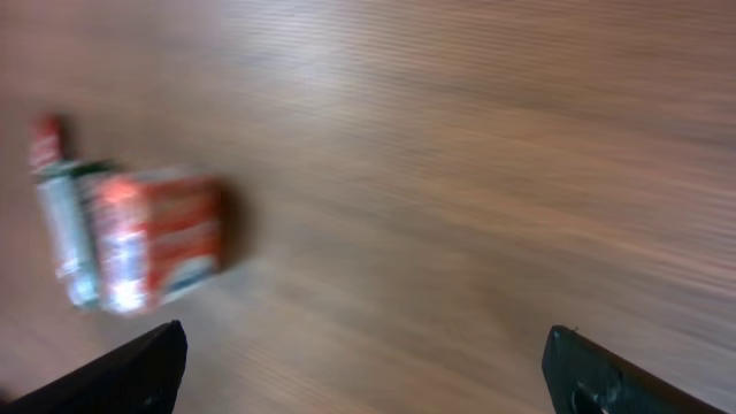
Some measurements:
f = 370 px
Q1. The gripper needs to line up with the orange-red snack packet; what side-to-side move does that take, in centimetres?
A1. 10.6cm to the left

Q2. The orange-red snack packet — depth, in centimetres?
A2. about 18.9cm

